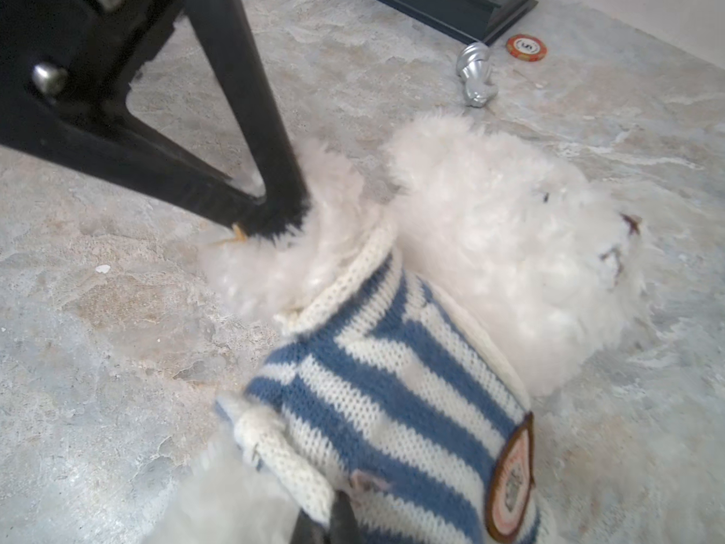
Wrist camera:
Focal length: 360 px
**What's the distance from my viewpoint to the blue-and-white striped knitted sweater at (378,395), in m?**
0.099

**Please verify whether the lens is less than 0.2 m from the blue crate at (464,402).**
Not in this picture.

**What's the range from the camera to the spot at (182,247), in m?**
0.245

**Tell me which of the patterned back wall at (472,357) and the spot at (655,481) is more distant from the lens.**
Patterned back wall not visible.

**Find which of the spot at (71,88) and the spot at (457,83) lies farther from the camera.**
spot at (457,83)

